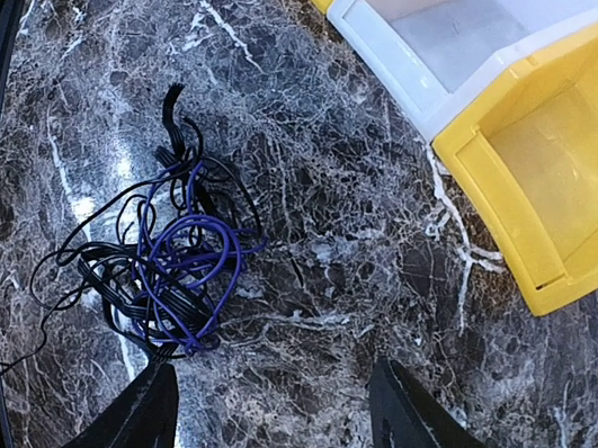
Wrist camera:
Where would the yellow bin at pixel [544, 152] land, bottom or top, once the image is given a quarter-turn counterclockwise?

top

Of the two upright gridlines in a rule-of-thirds overlay, which one, left or right, is closer to the white bin at pixel [444, 6]?

right

